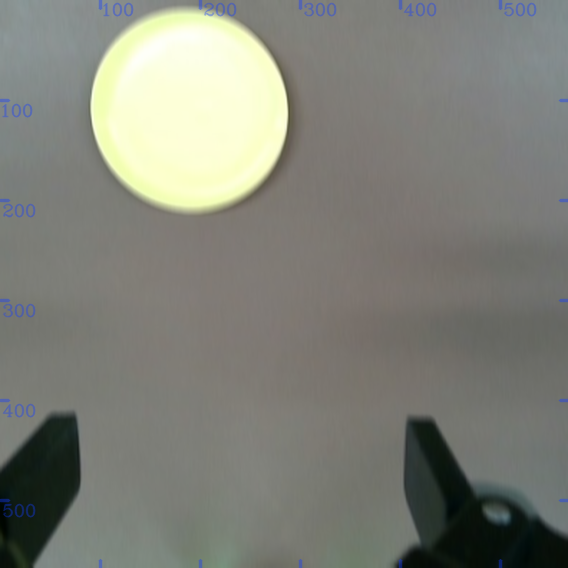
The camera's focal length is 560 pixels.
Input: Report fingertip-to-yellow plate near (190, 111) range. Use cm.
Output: Around 41.4 cm to the yellow plate near (190, 111).
